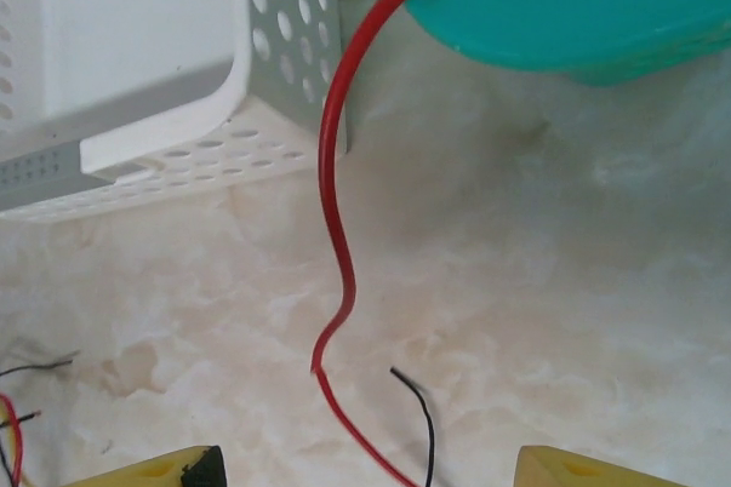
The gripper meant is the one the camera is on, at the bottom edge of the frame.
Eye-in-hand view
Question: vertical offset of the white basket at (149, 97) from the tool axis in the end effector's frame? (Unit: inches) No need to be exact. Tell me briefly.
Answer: Go 2 inches up.

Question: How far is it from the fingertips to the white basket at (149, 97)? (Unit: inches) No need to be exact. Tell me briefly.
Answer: The white basket at (149, 97) is 9 inches away.

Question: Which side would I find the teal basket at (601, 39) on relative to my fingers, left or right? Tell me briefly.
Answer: Right, no doubt.

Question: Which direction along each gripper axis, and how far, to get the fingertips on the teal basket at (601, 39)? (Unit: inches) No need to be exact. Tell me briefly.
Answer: Move 1 inch right, 3 inches up and 1 inch forward.

